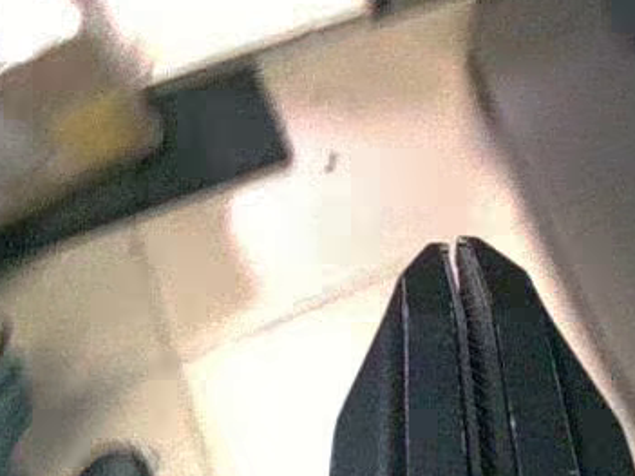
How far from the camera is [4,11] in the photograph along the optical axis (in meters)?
0.583

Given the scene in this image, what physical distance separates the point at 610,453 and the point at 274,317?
2.364 ft

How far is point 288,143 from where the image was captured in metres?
0.853

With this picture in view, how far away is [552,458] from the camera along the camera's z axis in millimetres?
72

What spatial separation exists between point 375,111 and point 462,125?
0.104 m

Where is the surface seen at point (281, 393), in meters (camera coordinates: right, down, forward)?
(-0.035, 0.155, 0.758)

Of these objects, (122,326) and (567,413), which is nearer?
(567,413)

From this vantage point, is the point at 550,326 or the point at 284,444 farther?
the point at 284,444

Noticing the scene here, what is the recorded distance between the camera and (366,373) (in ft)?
0.270

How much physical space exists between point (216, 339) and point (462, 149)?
0.346m

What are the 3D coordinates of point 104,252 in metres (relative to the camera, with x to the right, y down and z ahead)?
(-0.231, 0.014, 0.824)

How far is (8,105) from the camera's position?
2.055 feet

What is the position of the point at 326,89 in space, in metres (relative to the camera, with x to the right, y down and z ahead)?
(0.011, -0.178, 0.869)

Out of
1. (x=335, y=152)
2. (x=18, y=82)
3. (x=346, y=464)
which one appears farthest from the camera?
(x=335, y=152)

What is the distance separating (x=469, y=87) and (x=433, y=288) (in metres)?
0.809

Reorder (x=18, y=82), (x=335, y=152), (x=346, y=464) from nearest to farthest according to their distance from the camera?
(x=346, y=464) → (x=18, y=82) → (x=335, y=152)

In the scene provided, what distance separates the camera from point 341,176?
32.89 inches

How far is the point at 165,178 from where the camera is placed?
0.843 m

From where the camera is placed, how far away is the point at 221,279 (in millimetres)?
806

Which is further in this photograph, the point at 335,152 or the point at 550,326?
the point at 335,152

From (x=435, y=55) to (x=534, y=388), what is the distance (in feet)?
2.767

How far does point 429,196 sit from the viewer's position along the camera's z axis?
824 mm
